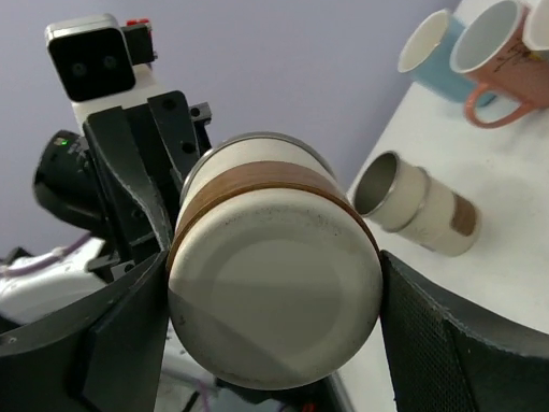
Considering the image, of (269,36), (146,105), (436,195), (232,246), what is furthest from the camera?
(269,36)

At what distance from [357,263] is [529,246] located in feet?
1.110

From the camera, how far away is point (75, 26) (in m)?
0.240

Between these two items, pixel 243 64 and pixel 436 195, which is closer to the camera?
pixel 436 195

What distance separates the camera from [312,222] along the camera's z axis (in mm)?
115

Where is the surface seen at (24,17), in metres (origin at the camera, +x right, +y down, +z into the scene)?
(-0.388, -0.291, 0.645)

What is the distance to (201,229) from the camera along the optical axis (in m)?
0.114

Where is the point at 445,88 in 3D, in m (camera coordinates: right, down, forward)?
(0.207, -0.142, 0.506)

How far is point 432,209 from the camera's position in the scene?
16.59 inches

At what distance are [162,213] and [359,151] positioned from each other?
0.635 metres

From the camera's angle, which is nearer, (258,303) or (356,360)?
(258,303)

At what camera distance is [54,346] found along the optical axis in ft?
0.217

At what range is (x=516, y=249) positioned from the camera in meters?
0.393

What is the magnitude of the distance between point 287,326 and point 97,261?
0.976ft

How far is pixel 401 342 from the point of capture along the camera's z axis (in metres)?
0.107

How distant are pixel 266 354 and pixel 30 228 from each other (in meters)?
0.755

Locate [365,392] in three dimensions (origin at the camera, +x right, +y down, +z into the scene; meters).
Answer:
(0.108, 0.219, 0.498)

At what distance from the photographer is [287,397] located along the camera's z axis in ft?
1.895

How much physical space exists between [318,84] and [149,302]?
68.8 cm

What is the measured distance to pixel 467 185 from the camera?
490 mm

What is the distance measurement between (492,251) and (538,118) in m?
0.150

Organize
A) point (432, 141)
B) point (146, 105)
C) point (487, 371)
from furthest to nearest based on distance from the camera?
point (432, 141) → point (146, 105) → point (487, 371)

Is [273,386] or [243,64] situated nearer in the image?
[273,386]
